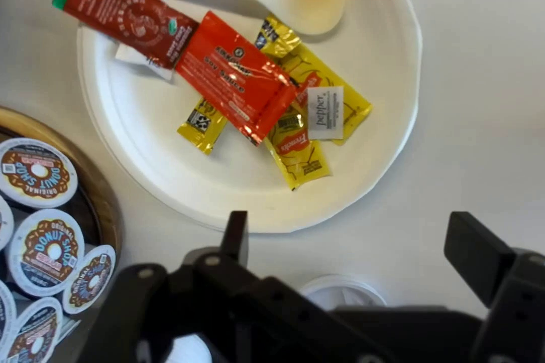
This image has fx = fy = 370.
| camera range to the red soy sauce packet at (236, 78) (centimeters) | 23.6 |
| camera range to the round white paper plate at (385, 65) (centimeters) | 24.5 |
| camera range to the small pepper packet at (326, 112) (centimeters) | 25.9 |
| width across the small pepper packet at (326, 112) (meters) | 0.025 |
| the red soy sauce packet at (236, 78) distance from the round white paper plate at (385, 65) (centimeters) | 9.9 |
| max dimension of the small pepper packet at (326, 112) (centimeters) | 3.7 |
